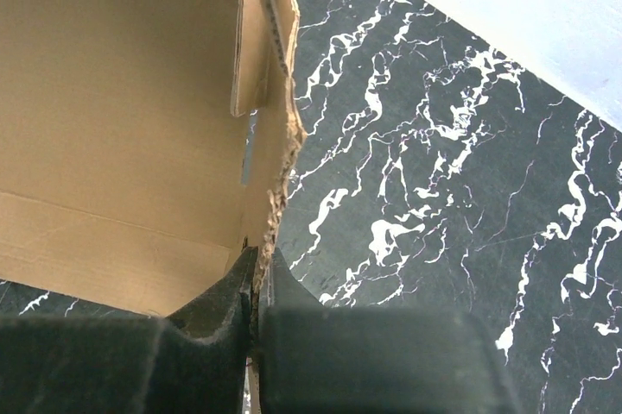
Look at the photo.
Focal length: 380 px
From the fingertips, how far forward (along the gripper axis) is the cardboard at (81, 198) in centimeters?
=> Around 10 centimetres forward.
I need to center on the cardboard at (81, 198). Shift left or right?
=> For the cardboard at (81, 198), it's left.
